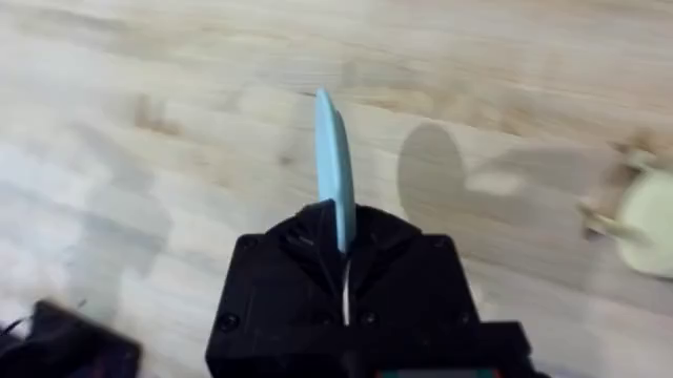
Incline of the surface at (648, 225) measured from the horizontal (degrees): 79
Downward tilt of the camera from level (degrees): 72
